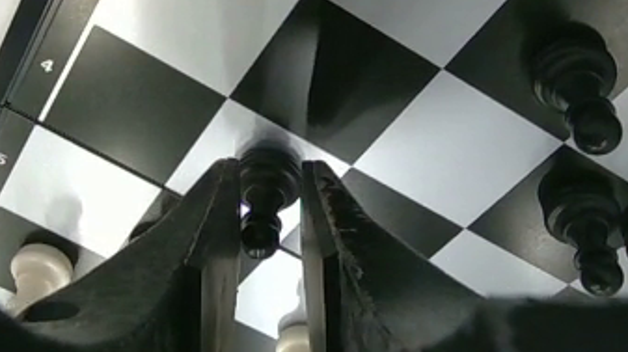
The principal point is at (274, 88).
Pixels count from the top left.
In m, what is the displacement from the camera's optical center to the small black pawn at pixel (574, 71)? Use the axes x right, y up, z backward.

[0.055, 0.003, -0.132]

